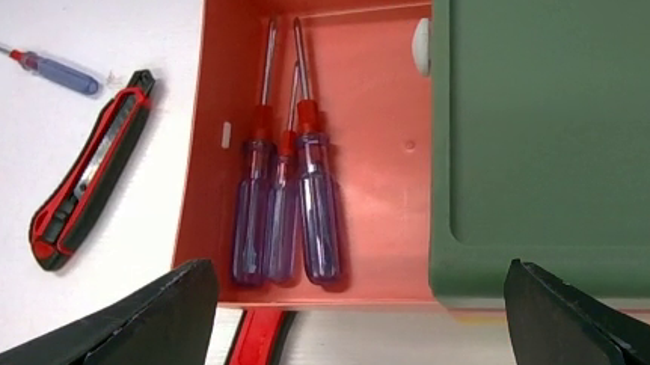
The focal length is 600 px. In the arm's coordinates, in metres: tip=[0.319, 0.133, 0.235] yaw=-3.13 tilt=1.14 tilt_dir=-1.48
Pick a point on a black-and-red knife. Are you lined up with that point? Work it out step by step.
Black-and-red knife: at (65, 219)
Where the gripper would land if lowered vertically: (428, 324)
Error right in the image ≈ -0.250 m
Error up in the image ≈ 0.074 m
Image right, in the arm's axes = (cos(yaw), sin(yaw)) = (cos(-3.13), sin(-3.13)) = (-1.000, -0.012)
Image up, in the arm's axes = (-sin(yaw), cos(yaw)) = (0.012, -1.000)
Move = error right · image right + error up · image up = -0.250 · (-1.000, -0.012) + 0.074 · (0.012, -1.000) = (0.251, -0.071) m
New position = tip + move = (0.319, 0.133) + (0.251, -0.071) = (0.570, 0.062) m
Distance to move = √(0.251² + (-0.071)²) = 0.261 m
Lined up (within 0.02 m)? 0.261 ≥ 0.02, so no
